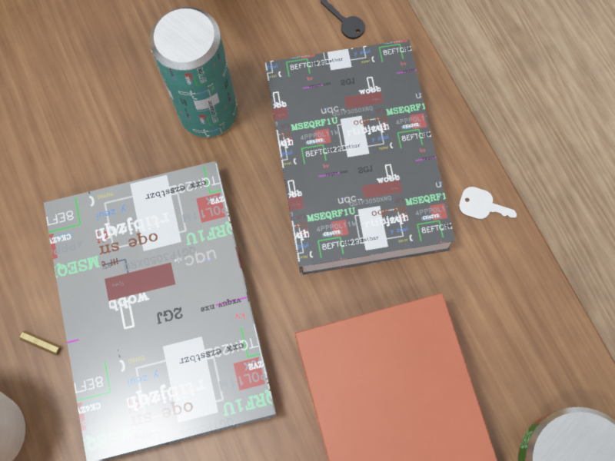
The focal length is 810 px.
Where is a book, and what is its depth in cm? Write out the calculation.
Position in the image: (357, 157)
Endpoints: (342, 50), (378, 262)
Apparent size = sqrt((378 - 342)**2 + (262 - 50)**2) = 215 px
True size ~ 18.9 cm
Depth = focal length * true size / apparent size = 810 * 18.9 / 215 = 71.2 cm
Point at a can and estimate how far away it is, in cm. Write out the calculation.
Position in the image: (194, 70)
Endpoints: (165, 84), (226, 60)
Apparent size = sqrt((226 - 165)**2 + (84 - 60)**2) = 66 px
True size ~ 5.1 cm
Depth = focal length * true size / apparent size = 810 * 5.1 / 66 = 62.6 cm
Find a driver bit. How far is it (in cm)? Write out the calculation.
Position in the image: (40, 343)
Endpoints: (20, 334), (60, 351)
Apparent size = sqrt((60 - 20)**2 + (351 - 334)**2) = 43 px
True size ~ 3.6 cm
Depth = focal length * true size / apparent size = 810 * 3.6 / 43 = 67.8 cm
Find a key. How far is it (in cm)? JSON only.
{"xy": [347, 22], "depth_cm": 75.0}
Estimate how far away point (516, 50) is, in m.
1.44
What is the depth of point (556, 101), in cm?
141.2
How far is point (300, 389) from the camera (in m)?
0.66
